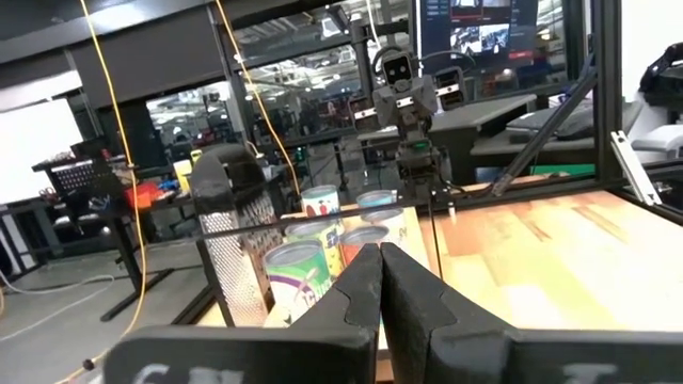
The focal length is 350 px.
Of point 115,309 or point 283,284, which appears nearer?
point 283,284

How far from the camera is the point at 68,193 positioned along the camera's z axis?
6.909ft

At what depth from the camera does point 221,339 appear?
3.5 centimetres

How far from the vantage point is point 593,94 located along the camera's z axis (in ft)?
2.114

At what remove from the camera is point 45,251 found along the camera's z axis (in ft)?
12.694

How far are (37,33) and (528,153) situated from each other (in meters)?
4.507

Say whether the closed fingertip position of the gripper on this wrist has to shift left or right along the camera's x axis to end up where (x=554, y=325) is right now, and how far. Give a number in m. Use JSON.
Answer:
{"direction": "right", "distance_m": 0.210}

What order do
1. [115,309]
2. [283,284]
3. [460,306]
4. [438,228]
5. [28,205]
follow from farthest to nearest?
[28,205] > [115,309] > [438,228] > [283,284] > [460,306]

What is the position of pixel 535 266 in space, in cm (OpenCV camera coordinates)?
(26.3, 9.7, 47.3)

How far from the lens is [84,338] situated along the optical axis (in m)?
2.271

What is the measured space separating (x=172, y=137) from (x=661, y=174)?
395.3 cm

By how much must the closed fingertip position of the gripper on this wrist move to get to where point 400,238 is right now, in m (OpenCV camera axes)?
(0.070, 0.041, 0.381)

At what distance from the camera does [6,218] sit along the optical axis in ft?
12.061

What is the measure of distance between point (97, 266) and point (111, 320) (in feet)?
5.279

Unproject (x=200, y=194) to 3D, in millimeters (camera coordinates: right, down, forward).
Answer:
(-175, -1, 419)

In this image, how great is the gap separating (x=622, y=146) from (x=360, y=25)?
855 mm

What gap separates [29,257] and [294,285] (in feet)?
16.212

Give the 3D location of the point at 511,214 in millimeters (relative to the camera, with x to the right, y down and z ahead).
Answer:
(320, 37, 660)

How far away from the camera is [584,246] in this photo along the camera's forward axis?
0.495 metres

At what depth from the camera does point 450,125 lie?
3.434 feet

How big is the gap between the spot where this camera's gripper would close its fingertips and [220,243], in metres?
0.360

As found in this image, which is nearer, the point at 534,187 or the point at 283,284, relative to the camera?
the point at 283,284

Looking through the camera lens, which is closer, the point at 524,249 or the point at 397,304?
the point at 397,304

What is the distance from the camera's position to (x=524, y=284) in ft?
1.443

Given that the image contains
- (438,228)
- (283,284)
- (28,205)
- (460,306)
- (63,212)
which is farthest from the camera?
(28,205)

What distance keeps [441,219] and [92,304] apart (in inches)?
124.95

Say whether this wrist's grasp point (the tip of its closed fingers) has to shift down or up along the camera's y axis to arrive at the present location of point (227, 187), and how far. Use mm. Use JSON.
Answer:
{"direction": "up", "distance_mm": 29}
